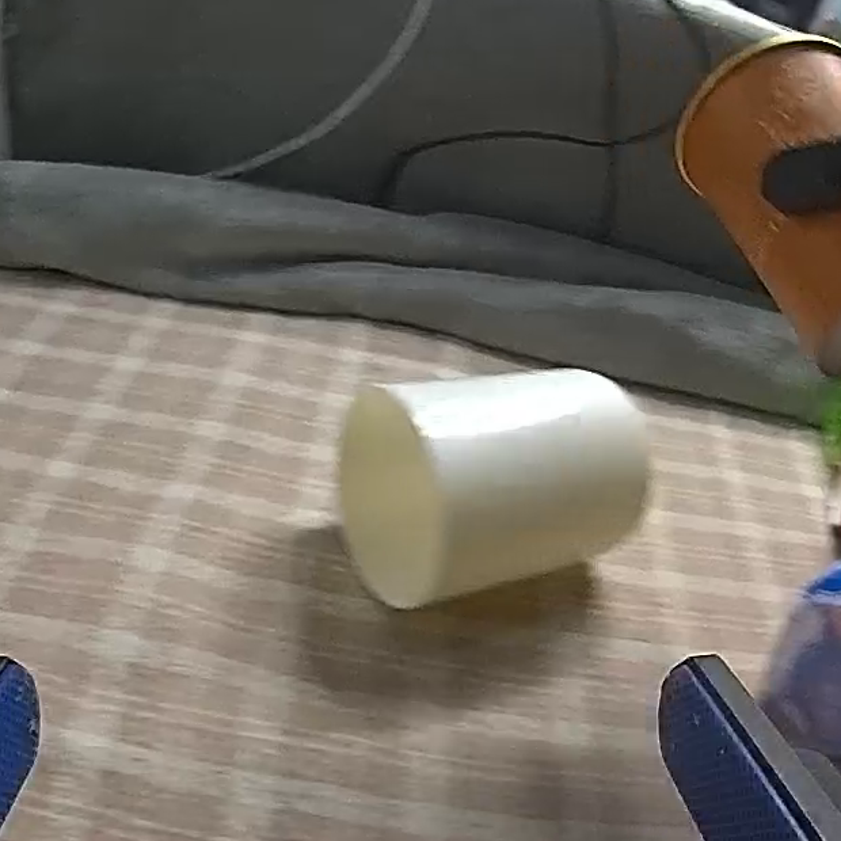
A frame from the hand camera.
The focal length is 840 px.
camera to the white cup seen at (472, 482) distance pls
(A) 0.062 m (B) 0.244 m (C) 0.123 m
(B) 0.244 m
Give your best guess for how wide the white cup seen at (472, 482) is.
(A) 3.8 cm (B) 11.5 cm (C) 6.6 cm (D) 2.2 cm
(C) 6.6 cm
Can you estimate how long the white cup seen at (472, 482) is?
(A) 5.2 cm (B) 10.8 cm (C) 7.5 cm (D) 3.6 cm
(B) 10.8 cm
